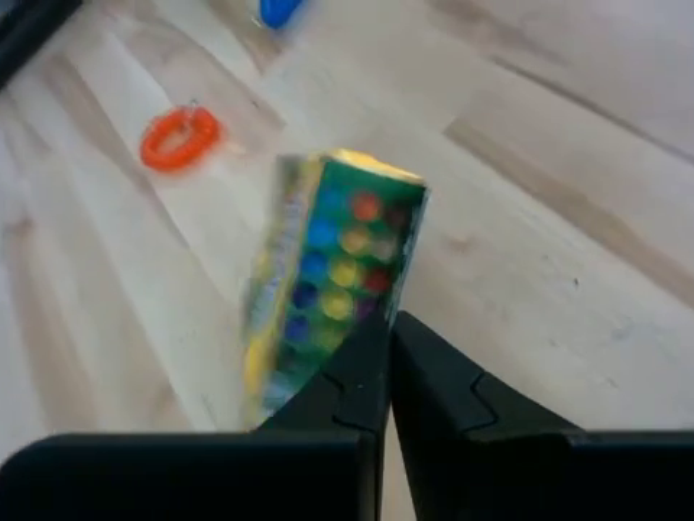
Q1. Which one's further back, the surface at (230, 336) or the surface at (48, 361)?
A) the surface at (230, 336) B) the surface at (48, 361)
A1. B) the surface at (48, 361)

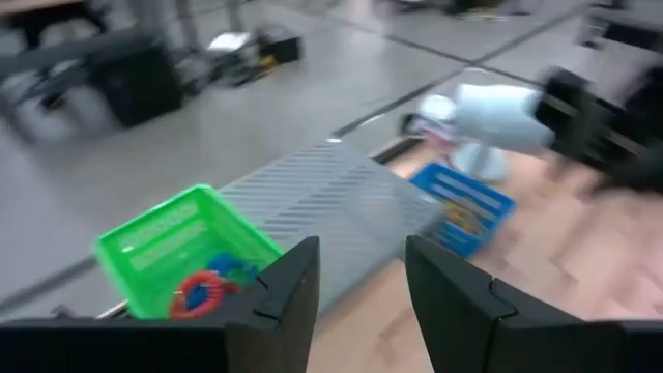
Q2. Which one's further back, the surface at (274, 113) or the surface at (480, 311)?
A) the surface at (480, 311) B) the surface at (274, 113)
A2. B) the surface at (274, 113)

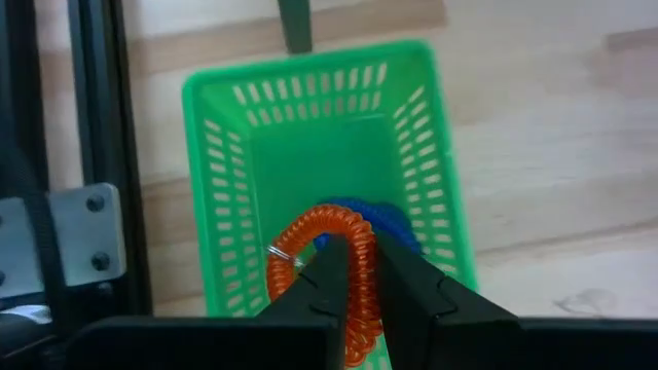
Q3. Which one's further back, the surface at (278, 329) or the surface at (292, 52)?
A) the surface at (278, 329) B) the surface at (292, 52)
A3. B) the surface at (292, 52)

